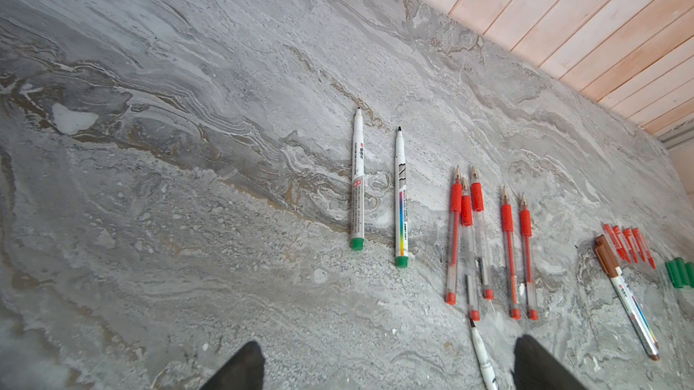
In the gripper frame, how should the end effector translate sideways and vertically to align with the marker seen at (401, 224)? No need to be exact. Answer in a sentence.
Aligning the claw with the marker seen at (401, 224) in the tool frame takes 14 mm to the right and 57 mm down.
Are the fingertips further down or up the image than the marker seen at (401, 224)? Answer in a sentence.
In the image, the fingertips appear further down.
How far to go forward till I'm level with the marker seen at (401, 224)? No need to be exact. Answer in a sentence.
The axial distance from the jaws to the marker seen at (401, 224) is 154 mm.
